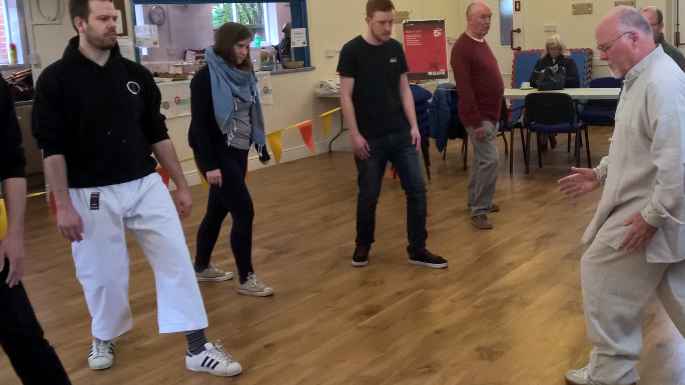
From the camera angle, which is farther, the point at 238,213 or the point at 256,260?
the point at 256,260

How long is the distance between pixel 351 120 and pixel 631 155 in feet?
7.52

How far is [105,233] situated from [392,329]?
144 cm

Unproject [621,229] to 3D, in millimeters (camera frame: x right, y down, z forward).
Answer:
(1035, 142, 2799)

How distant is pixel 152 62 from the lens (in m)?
9.11

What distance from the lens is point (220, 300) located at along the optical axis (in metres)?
4.67

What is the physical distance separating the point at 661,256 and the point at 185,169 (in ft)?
21.4

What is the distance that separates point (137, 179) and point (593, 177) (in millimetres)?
1903

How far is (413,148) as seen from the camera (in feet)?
16.0

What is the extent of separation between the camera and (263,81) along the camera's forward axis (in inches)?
371

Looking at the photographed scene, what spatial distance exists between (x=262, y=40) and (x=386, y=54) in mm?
5727

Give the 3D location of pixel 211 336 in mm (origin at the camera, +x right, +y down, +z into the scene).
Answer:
(-641, 719, 4112)

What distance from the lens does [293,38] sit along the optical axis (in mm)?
10112

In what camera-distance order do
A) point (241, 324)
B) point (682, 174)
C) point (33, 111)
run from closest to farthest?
point (682, 174), point (33, 111), point (241, 324)

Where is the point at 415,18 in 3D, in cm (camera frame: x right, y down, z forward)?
(114, -276, 1215)

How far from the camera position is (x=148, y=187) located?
344 centimetres

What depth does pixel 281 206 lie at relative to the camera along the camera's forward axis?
7.19 m

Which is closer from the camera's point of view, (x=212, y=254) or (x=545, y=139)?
(x=212, y=254)

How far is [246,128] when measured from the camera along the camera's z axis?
4.55 meters

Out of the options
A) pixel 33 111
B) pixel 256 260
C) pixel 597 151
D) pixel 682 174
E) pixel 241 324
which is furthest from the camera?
pixel 597 151

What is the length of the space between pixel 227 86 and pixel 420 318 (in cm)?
164

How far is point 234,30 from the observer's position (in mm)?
4431

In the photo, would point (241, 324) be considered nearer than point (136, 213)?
No
